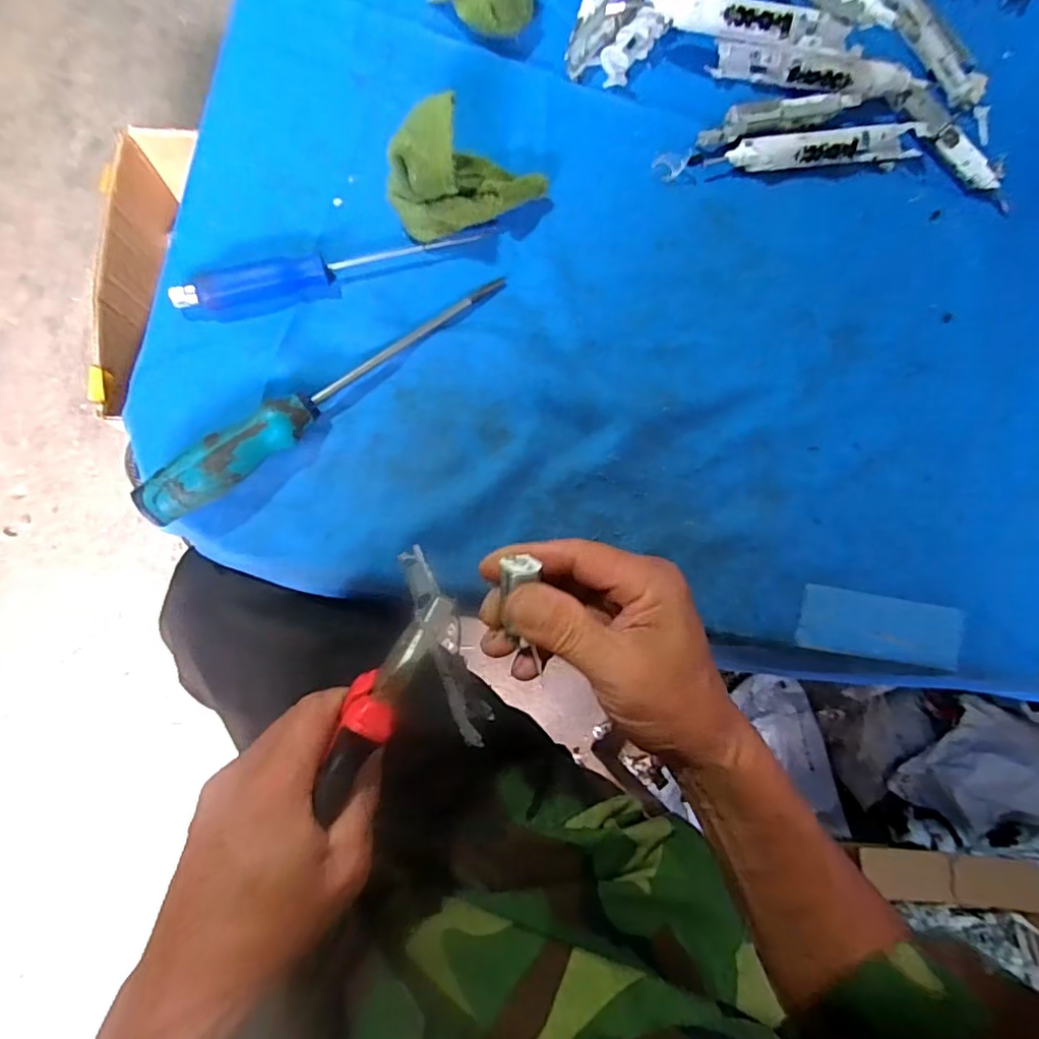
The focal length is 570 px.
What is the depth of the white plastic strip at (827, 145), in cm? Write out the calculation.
Opposite edges: (727, 150), (929, 135)
Real size across the view: about 14.5 cm
Size in the image = sqrt((929 - 727)^2 + (150 - 135)^2) = 203 px
Depth = focal length * real size / size in the image = 570 * 14.5 / 203 = 40.7 cm
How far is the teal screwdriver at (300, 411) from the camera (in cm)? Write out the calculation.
Opposite edges: (150, 522), (501, 277)
Real size across the view: about 25.4 cm
Size in the image = sqrt((501 - 150)^2 + (522 - 277)^2) = 428 px
Depth = focal length * real size / size in the image = 570 * 25.4 / 428 = 33.8 cm
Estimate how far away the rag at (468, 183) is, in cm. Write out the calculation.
Opposite edges: (420, 100), (534, 202)
Real size across the view: about 9.4 cm
Size in the image = sqrt((534 - 420)^2 + (202 - 100)^2) = 153 px
Depth = focal length * real size / size in the image = 570 * 9.4 / 153 = 35.0 cm
